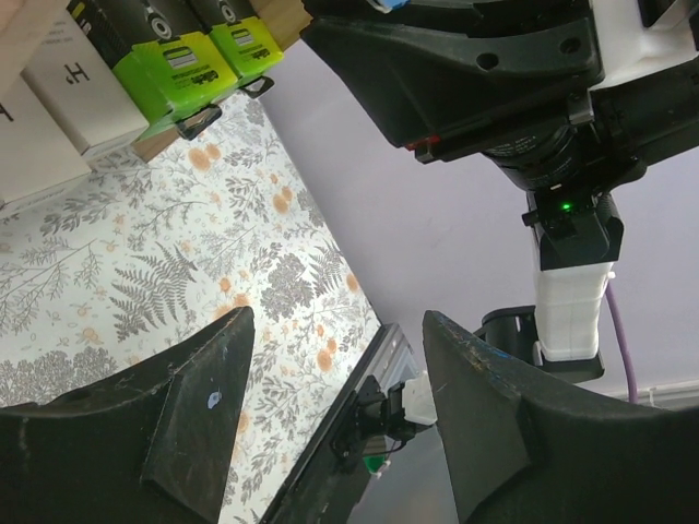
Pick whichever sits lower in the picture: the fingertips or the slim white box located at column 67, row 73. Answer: The fingertips
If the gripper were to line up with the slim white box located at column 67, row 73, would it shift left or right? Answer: Left
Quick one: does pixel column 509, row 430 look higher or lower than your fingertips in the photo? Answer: Lower
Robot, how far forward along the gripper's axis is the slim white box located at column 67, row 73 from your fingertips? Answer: 0.179 meters
